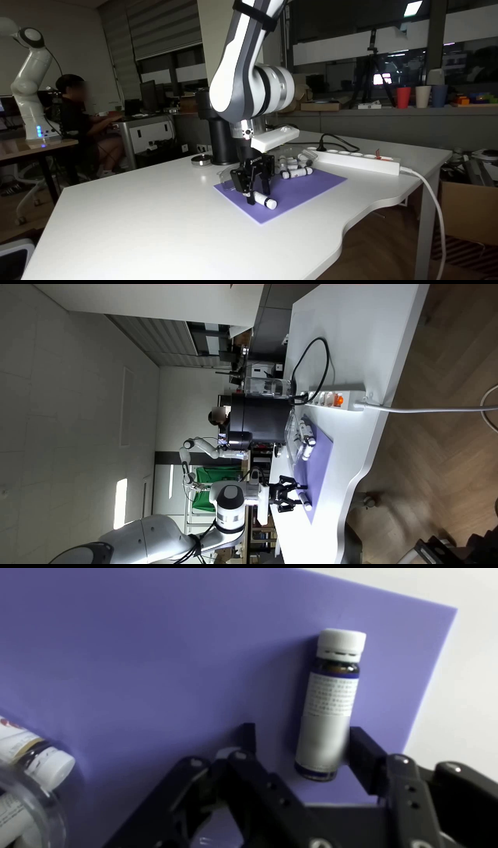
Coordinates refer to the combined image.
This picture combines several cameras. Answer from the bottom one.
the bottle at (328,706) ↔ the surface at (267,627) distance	2.1 in
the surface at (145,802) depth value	3.7 in
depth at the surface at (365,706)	6.3 in
